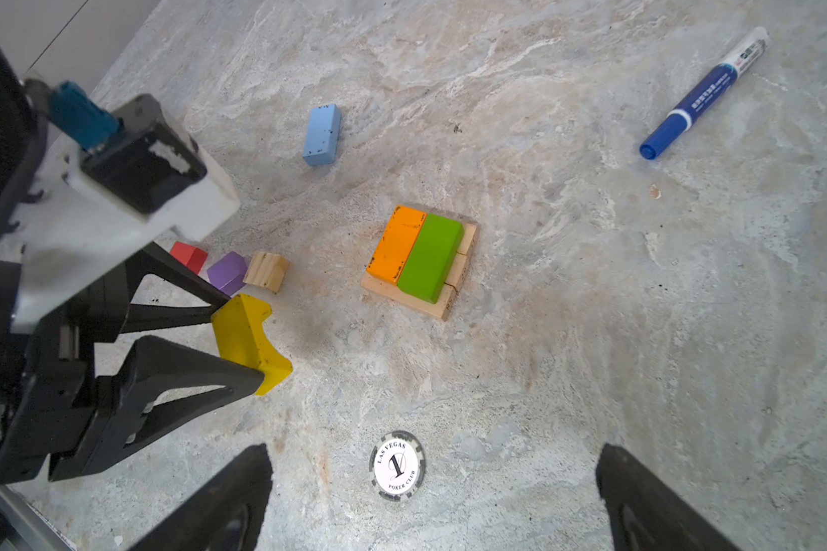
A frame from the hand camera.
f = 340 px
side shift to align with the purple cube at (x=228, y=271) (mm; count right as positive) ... -184
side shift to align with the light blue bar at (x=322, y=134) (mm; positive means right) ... -107
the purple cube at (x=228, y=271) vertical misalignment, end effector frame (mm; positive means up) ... -53
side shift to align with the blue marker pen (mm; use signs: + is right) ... 213
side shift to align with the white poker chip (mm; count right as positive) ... -20
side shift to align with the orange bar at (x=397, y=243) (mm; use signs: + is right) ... -23
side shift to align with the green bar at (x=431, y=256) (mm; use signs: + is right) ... 4
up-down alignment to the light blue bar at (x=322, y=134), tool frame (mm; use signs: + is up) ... 49
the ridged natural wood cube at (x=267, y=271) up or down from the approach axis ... down
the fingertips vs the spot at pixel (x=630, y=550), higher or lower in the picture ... higher
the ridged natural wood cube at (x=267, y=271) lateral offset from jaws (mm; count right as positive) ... -144
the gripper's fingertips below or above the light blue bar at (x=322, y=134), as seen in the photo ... below
